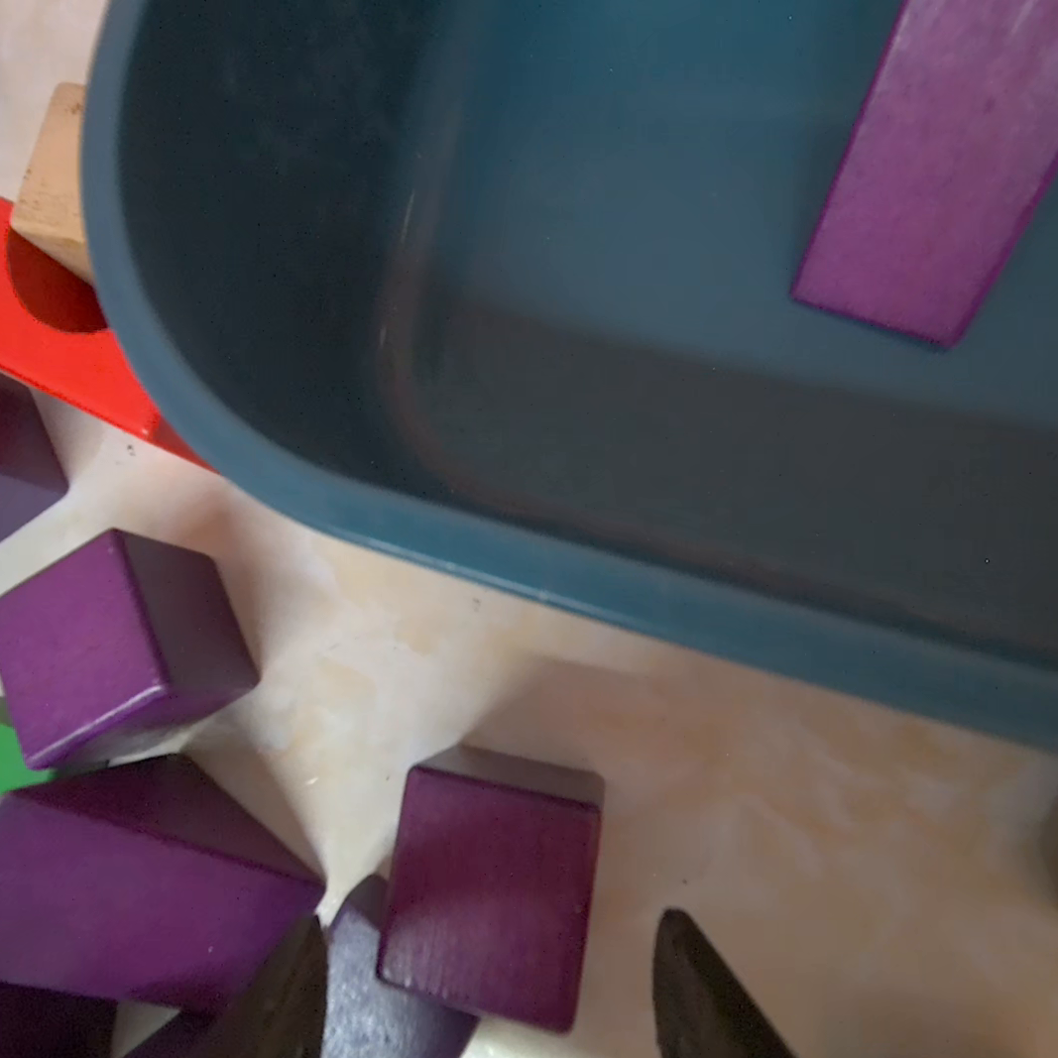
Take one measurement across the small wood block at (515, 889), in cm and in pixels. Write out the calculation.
Physical size: about 2.9 cm
Edges: (391, 873), (590, 899)
Size in the image = sqrt((590 - 391)^2 + (899 - 873)^2) = 201 px
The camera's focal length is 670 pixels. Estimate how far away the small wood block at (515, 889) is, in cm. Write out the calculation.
Depth = focal length * physical size / size in the image = 670 * 2.9 / 201 = 9.7 cm
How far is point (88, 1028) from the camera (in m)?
0.126
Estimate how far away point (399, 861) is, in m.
0.100
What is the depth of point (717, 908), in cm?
11.6
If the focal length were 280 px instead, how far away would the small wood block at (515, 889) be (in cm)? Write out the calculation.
Depth = focal length * physical size / size in the image = 280 * 2.9 / 201 = 4.0 cm
